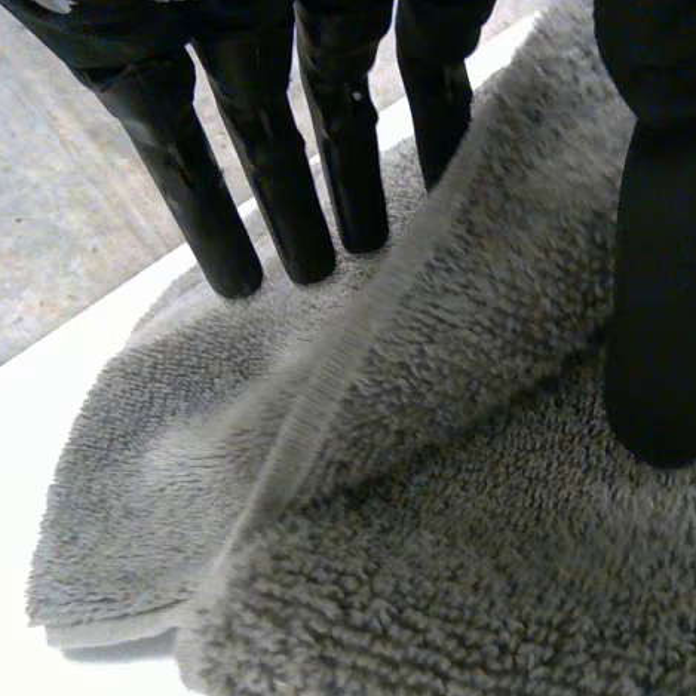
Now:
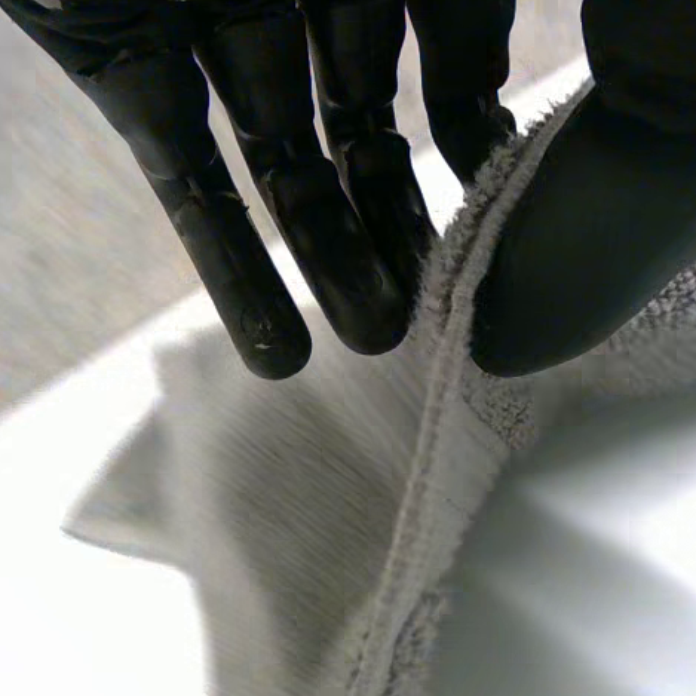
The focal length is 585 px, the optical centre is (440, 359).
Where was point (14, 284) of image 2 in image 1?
out of view
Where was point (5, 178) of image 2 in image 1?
out of view
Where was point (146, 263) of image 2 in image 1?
out of view
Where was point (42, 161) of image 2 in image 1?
out of view
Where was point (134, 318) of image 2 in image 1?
out of view
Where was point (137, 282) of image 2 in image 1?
out of view
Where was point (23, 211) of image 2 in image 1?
out of view
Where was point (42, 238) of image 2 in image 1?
out of view
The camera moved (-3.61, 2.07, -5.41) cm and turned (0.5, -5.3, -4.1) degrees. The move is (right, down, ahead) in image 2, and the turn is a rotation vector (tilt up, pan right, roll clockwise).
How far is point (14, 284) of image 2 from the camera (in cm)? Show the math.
Match in image 1: out of view, so can't triangulate
Depth ≈ 50.9 cm
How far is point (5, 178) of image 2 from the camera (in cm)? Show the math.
Match in image 1: out of view, so can't triangulate
Depth ≈ 49.1 cm
